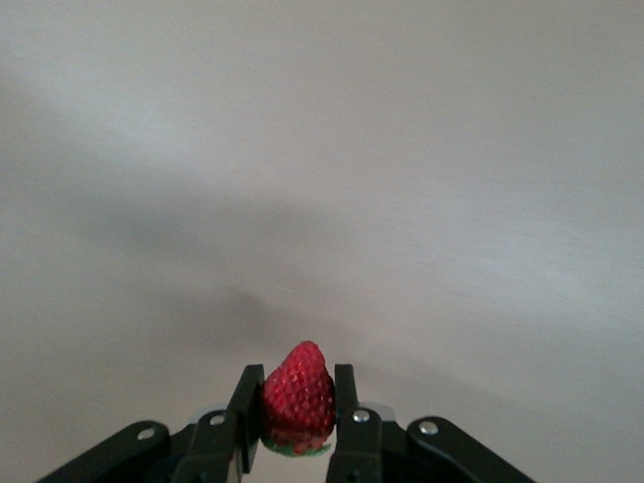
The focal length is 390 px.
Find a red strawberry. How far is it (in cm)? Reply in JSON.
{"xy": [298, 392], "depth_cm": 13.5}
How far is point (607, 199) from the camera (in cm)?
21.5
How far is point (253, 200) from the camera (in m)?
0.231
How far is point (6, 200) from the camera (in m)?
0.242
